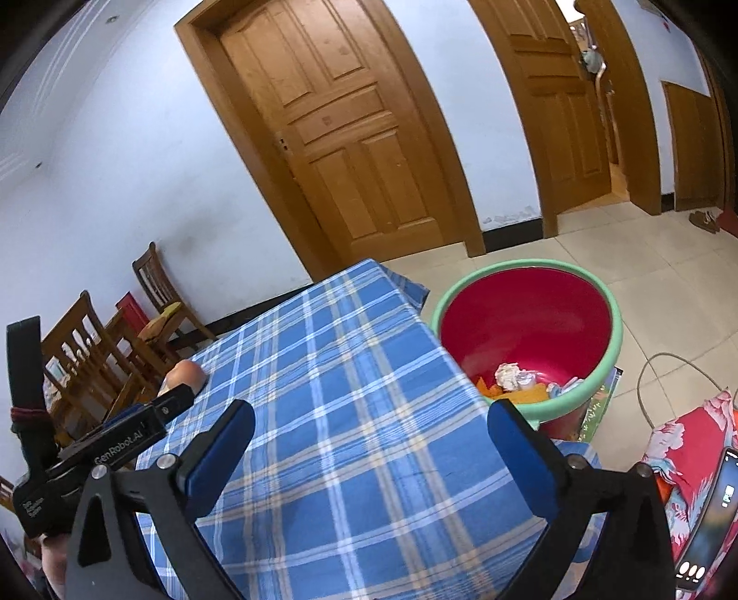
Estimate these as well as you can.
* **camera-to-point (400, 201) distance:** 4.9 ft
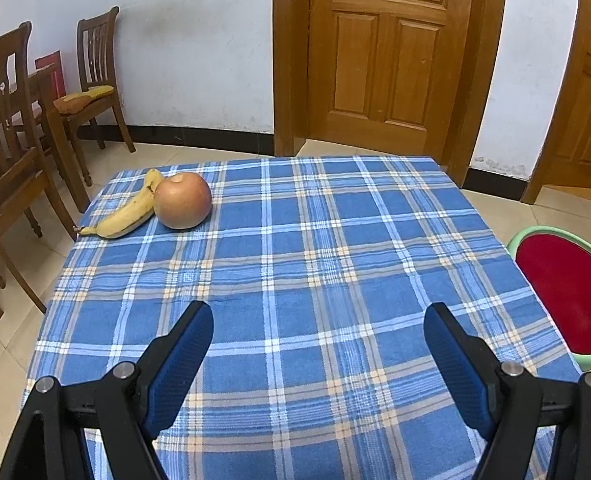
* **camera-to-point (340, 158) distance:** 1.6 ft
